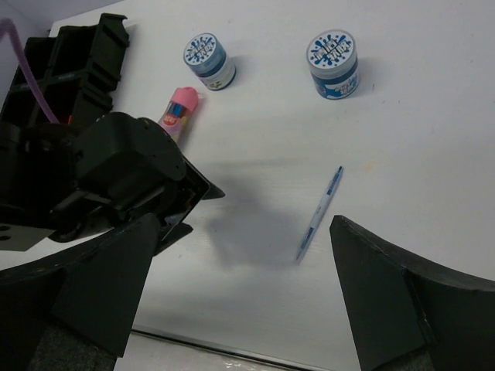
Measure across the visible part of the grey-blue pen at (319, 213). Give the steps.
Physical span: about 13.9 cm
Edge pixels: (296, 260), (342, 167)
Span in pixels = sqrt((342 - 296)^2 + (260 - 167)^2) = 104 px
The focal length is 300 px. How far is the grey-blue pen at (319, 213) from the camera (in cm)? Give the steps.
Distance from the camera = focal length * physical span / span in pixels = 300 * 13.9 / 104 = 40.1 cm
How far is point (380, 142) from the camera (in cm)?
40.0
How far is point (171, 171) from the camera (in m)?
0.228
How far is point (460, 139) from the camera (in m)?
0.365
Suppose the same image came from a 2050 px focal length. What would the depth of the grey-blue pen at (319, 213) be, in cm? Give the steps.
Distance from the camera = focal length * physical span / span in pixels = 2050 * 13.9 / 104 = 274.0 cm
